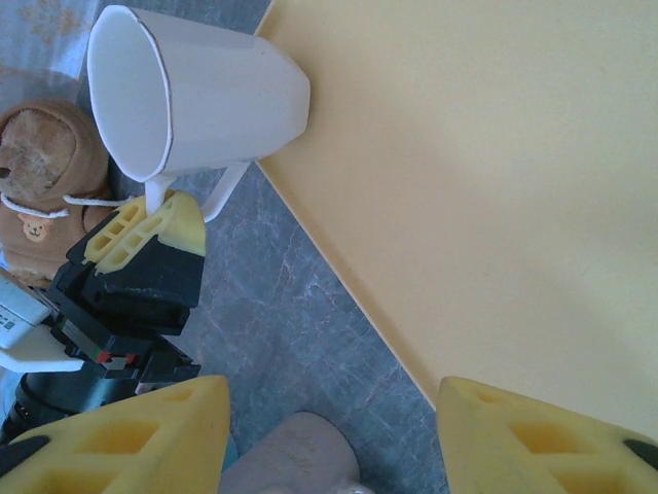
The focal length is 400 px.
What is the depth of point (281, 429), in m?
0.345
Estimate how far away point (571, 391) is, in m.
0.221
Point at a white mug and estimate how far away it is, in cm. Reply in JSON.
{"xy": [190, 97], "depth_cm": 18.6}
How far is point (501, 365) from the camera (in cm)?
24.2
